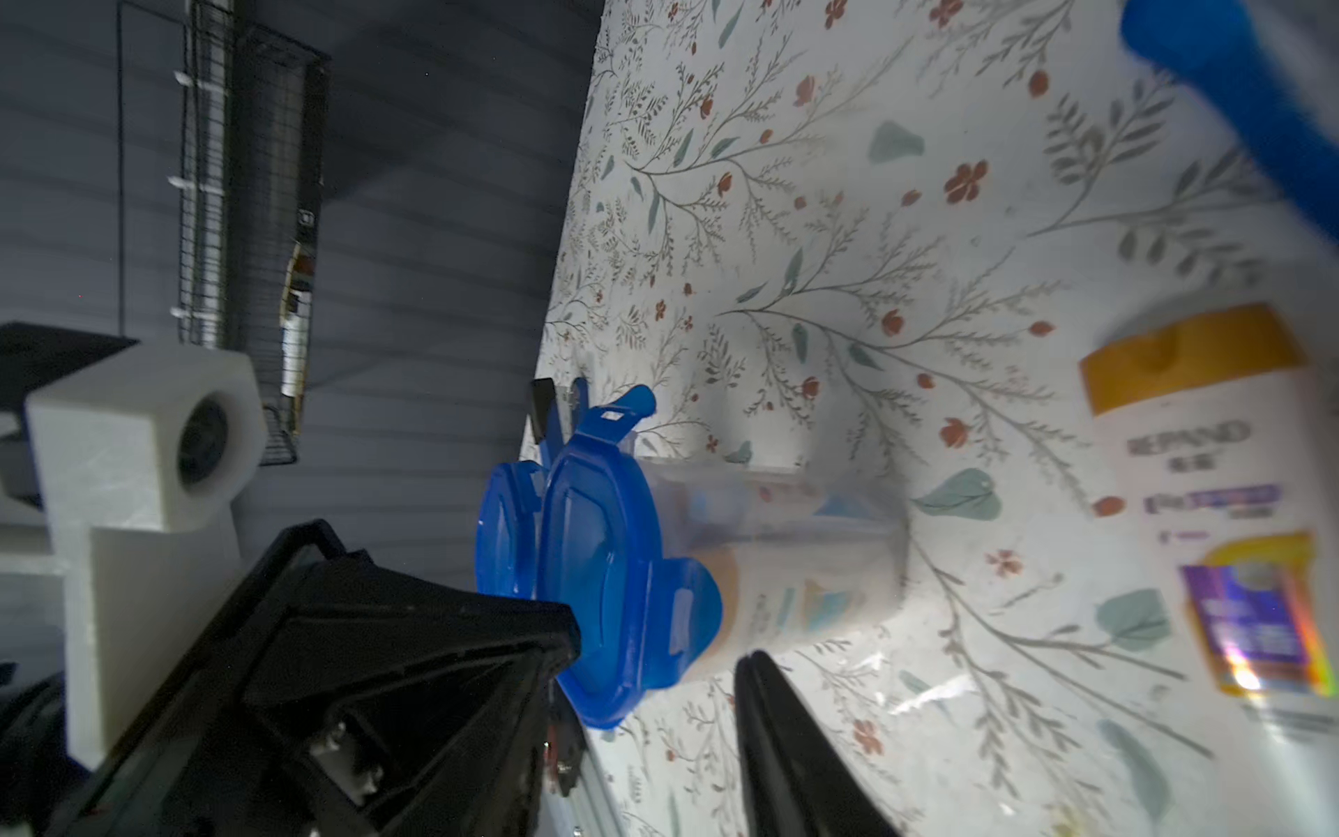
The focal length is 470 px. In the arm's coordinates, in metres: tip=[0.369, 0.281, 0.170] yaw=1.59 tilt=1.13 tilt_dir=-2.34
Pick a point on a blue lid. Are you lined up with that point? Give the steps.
Blue lid: at (644, 600)
Where the gripper would land if lowered straight down: (1001, 609)
Error right in the picture ≈ -0.029 m
Error up in the picture ≈ 0.010 m
Picture right, in the arm's axes = (cos(yaw), sin(yaw)) = (cos(1.59), sin(1.59)) = (-0.019, 1.000)
Picture up, in the arm's axes = (-sin(yaw), cos(yaw)) = (-1.000, -0.019)
Move = error right × picture right + error up × picture up = -0.029 × (-0.019, 1.000) + 0.010 × (-1.000, -0.019) = (-0.009, -0.029) m
Target = tip + move = (0.369, 0.281) + (-0.009, -0.029) = (0.360, 0.252) m
Distance to move = √((-0.009)² + (-0.029)²) = 0.030 m
Lined up (within 0.02 m)? 0.030 ≥ 0.02, so no
